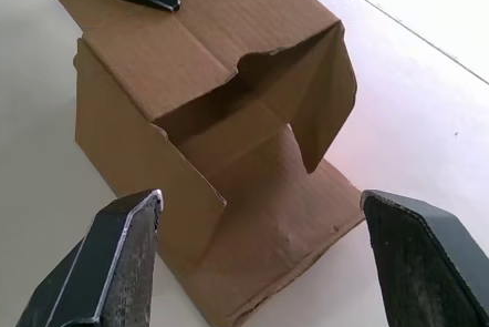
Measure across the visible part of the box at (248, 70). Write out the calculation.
Physical span ≈ 13.5 cm
Edge pixels: (105, 177), (329, 12)
Span in the image = sqrt((329 - 105)^2 + (177 - 12)^2) = 278 px
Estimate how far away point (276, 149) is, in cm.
25.3
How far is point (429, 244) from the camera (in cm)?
7.1
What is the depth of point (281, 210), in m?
0.233
